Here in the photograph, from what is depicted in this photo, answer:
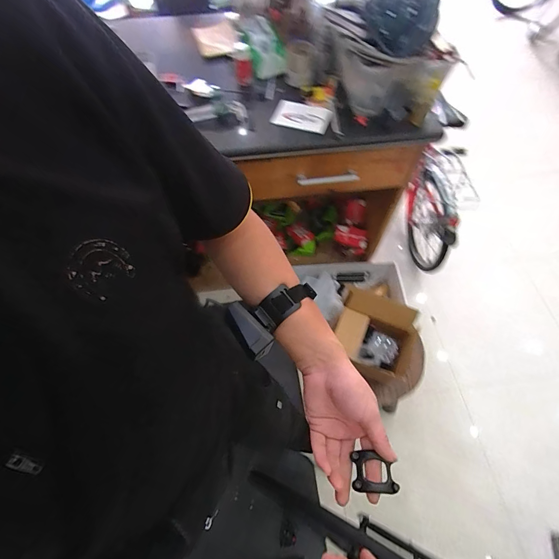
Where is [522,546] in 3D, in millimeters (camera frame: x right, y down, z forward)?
(876, 965, 1115)

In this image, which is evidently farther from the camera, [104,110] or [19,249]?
[104,110]

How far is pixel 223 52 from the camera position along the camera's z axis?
1.01m

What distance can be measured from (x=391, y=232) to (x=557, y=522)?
1363mm

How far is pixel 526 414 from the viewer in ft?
4.27

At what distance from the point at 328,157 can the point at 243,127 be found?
0.864 ft

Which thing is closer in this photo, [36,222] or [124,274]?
[36,222]

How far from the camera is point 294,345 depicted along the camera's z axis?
372mm

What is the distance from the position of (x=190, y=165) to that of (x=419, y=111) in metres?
0.86

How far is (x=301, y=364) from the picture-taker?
0.37m

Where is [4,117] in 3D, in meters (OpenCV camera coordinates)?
(-0.129, -0.076, 0.145)

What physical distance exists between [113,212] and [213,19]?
138.3 cm

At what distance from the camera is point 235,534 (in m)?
1.11

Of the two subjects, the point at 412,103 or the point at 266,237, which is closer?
the point at 266,237

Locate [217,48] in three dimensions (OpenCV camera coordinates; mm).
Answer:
(-210, -778, 1039)

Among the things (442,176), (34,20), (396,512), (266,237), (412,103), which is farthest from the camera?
(442,176)

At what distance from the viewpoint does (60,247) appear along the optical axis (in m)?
0.16

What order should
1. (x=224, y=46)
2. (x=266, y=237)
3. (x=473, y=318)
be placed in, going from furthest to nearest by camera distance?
(x=473, y=318) > (x=224, y=46) > (x=266, y=237)

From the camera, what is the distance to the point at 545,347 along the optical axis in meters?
1.47

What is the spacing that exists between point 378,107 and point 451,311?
1180 millimetres

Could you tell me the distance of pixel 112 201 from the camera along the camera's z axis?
7.18 inches

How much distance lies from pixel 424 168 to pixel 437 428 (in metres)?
1.16

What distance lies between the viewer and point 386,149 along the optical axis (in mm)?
902
